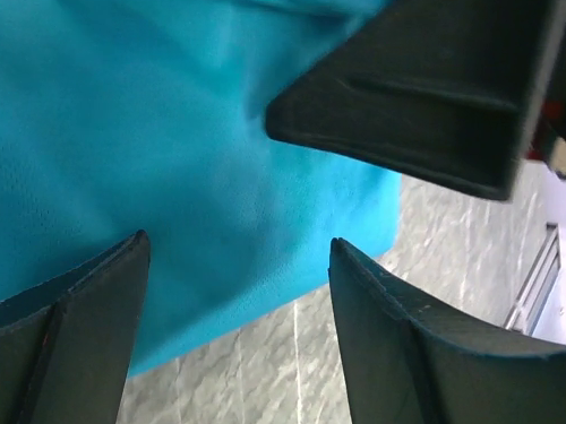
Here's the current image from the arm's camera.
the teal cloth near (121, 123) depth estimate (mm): 142
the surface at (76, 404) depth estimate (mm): 92
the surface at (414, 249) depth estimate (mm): 326
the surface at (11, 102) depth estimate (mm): 119
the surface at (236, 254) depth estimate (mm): 182
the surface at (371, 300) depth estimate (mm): 98
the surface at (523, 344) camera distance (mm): 68
